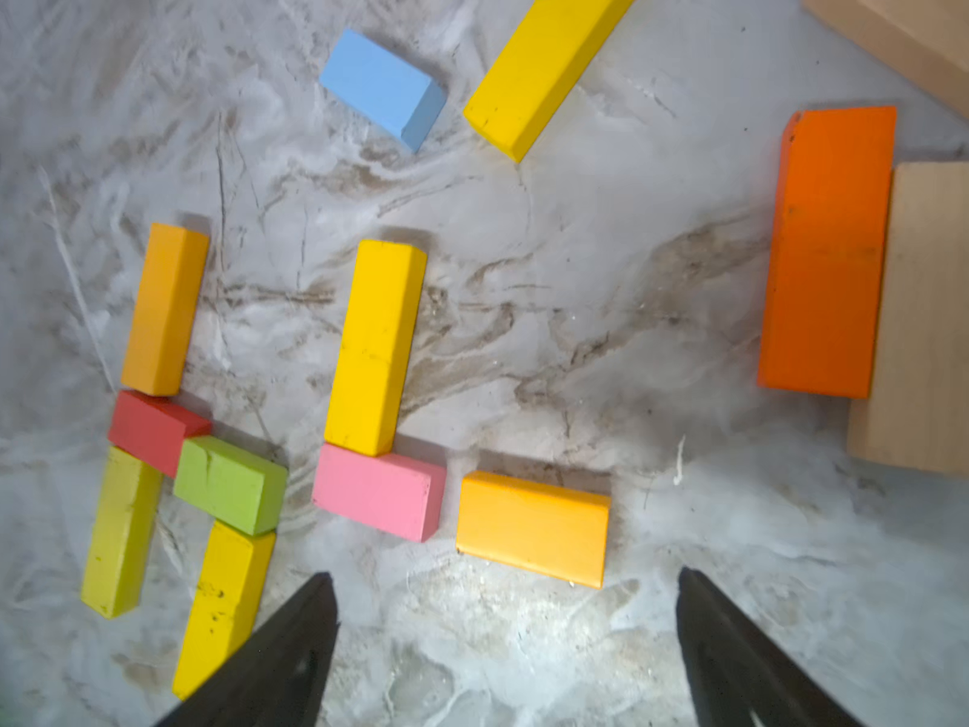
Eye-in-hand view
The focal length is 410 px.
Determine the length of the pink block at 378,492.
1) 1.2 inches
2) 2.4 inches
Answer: 2
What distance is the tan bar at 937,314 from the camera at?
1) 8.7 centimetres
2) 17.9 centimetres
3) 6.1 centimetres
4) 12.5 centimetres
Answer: 4
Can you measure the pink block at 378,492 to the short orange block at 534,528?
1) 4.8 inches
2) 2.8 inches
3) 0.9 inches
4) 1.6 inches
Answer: 2
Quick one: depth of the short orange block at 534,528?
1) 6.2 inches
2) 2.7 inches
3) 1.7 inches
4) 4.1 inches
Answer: 1
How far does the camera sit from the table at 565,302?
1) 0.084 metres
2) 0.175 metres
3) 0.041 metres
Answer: 2
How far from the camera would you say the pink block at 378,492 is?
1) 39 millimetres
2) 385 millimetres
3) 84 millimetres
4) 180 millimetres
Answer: 4
